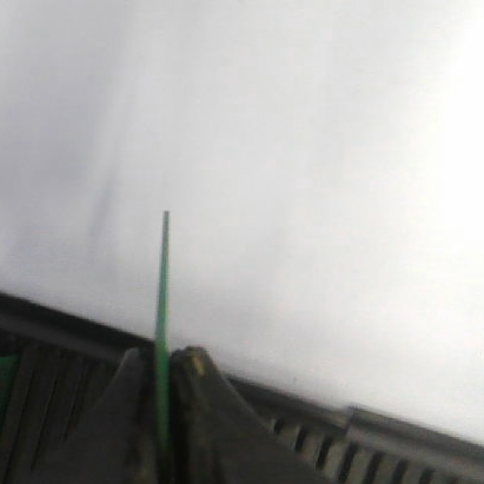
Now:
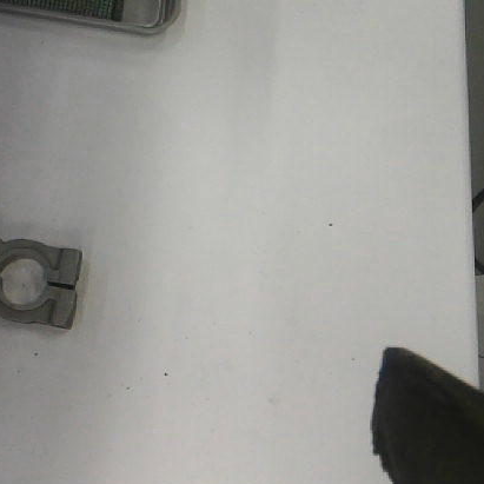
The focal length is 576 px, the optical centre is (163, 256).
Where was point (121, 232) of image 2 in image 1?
out of view
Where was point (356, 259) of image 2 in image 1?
out of view
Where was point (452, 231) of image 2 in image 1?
out of view
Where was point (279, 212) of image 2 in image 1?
out of view
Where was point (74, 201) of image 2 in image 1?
out of view
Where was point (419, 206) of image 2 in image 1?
out of view
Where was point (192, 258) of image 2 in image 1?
out of view
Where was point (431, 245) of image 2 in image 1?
out of view
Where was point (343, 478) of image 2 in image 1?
out of view
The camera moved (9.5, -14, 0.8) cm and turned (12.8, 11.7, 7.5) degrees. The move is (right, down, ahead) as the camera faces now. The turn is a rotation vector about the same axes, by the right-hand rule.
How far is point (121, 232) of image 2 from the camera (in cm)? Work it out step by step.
In image 1: out of view, so can't triangulate
Depth: about 30.4 cm
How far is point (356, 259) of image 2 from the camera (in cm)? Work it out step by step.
In image 1: out of view, so can't triangulate
Depth: about 31.3 cm
